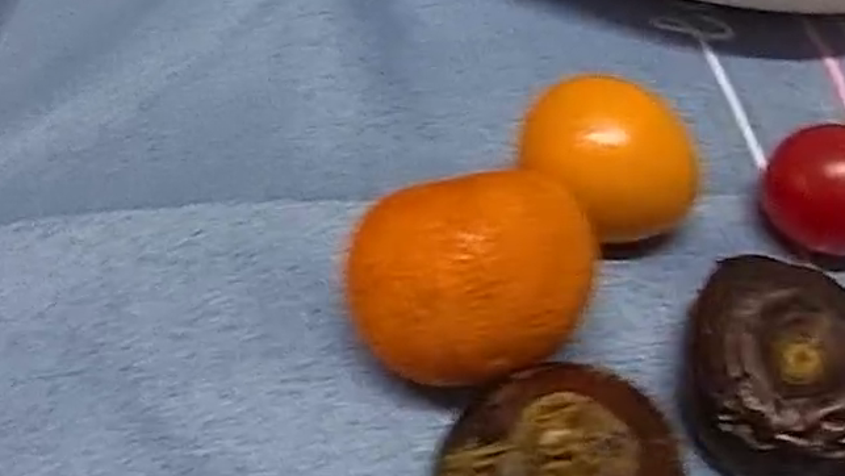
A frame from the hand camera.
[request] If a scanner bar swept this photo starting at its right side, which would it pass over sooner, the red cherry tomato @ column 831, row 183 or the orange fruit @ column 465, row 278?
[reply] the red cherry tomato
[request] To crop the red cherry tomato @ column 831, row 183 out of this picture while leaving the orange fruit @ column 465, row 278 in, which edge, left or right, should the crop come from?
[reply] right
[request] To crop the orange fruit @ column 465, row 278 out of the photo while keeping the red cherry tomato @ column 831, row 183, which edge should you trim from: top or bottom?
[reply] bottom
